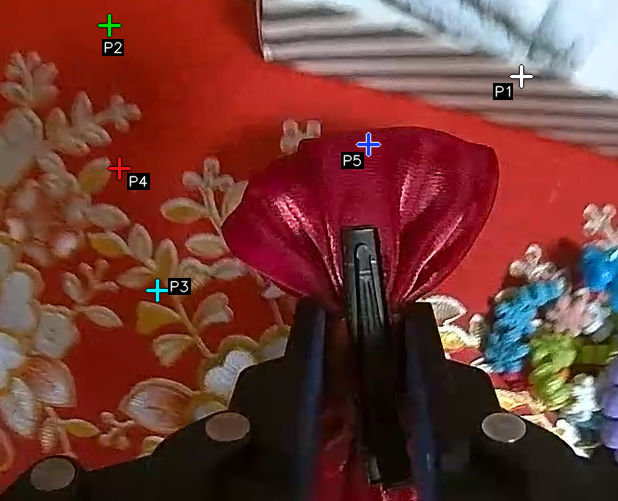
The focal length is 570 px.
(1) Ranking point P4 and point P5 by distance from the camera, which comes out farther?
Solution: point P4
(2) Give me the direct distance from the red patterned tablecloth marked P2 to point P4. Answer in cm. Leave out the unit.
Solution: 5.5
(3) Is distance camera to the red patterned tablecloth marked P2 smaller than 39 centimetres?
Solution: yes
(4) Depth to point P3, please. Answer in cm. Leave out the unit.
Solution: 16.0
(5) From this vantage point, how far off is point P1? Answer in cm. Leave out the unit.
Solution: 14.7
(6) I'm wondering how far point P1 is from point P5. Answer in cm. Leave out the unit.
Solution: 5.6
